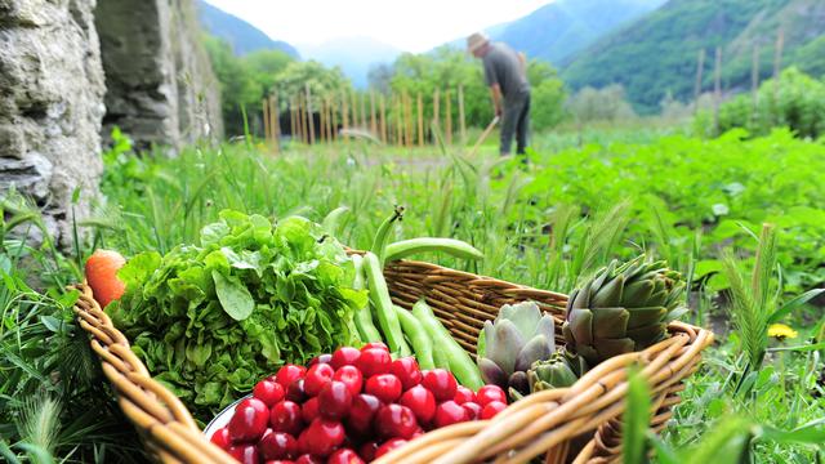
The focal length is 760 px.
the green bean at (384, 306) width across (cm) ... 1.8
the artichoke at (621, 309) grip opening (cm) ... 7.6
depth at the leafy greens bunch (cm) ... 69.7
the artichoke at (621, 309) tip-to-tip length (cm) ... 11.4
